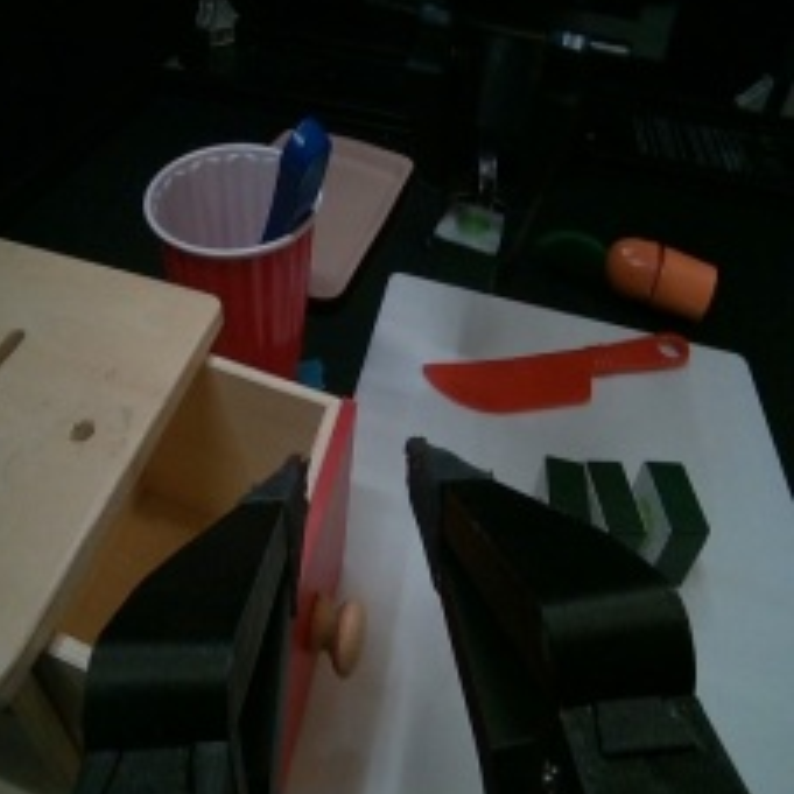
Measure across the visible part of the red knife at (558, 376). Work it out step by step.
Physical size ~ 3.3 cm
Edge pixels: (555, 355), (562, 403)
Apparent size = sqrt((562 - 555)**2 + (403 - 355)**2) = 49 px
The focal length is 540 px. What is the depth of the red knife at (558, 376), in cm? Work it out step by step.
Depth = focal length * physical size / apparent size = 540 * 3.3 / 49 = 36.4 cm
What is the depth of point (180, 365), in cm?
22.3
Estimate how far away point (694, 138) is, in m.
0.672
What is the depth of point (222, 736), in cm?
6.9
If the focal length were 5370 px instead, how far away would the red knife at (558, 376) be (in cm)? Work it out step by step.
Depth = focal length * physical size / apparent size = 5370 * 3.3 / 49 = 361.7 cm
